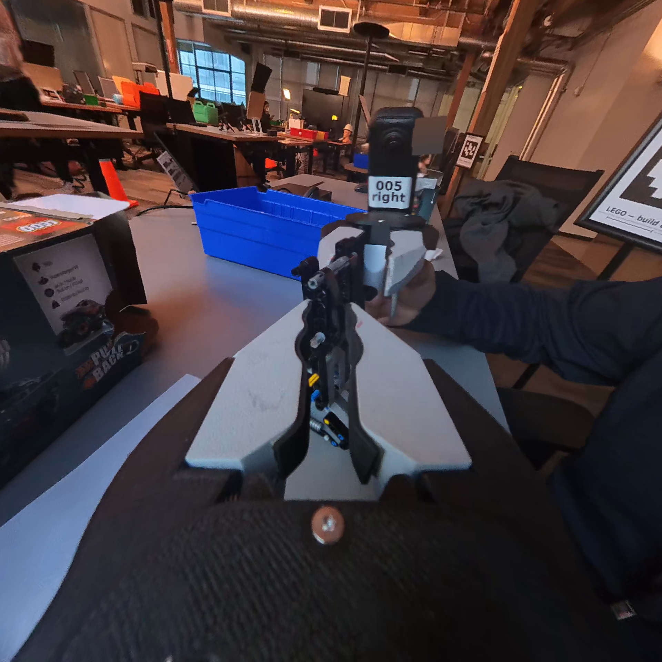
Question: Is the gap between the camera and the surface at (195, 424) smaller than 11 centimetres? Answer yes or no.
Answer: yes

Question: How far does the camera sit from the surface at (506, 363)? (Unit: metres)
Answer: 1.685

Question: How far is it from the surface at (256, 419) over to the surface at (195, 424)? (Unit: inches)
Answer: 0.6

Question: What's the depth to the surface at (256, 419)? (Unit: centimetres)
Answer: 7.3

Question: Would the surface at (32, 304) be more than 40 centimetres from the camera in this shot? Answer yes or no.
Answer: no

